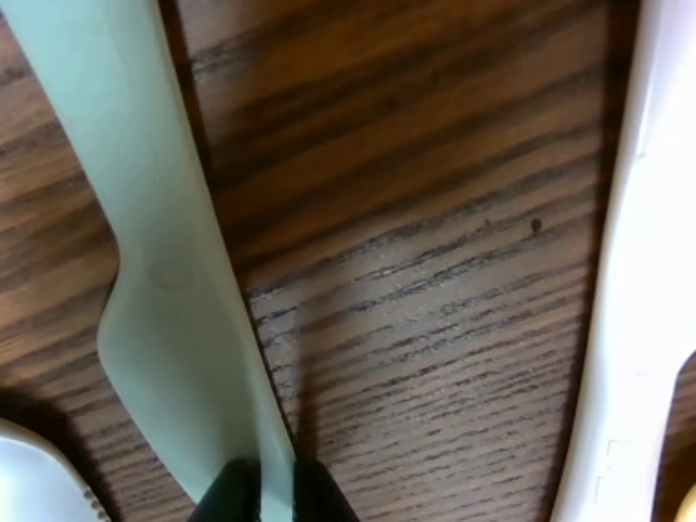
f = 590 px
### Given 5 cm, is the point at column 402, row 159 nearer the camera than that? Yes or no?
no

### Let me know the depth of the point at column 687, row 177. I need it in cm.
7.4 cm

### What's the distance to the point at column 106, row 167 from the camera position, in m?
0.065 m

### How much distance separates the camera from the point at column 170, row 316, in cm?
7.6 cm

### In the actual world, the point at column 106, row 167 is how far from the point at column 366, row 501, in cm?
7.2 cm

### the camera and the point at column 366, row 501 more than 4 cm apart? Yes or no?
yes

